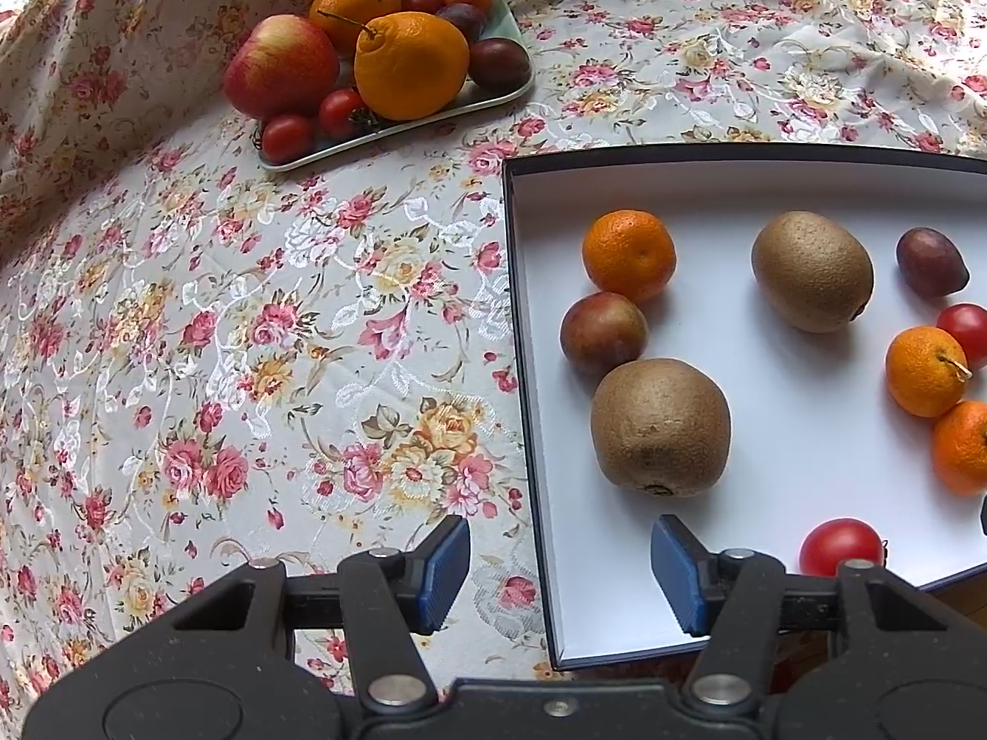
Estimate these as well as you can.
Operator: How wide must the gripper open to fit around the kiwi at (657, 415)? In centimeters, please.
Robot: Roughly 5.2 centimeters.
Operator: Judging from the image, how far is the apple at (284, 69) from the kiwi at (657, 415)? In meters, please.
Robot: ~0.287 meters
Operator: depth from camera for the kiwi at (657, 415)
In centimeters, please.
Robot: 18.8 centimeters or so.
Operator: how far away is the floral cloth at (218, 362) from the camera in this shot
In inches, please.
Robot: Looks like 9.9 inches.
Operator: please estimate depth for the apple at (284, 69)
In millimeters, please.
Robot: I'd estimate 252 millimeters.
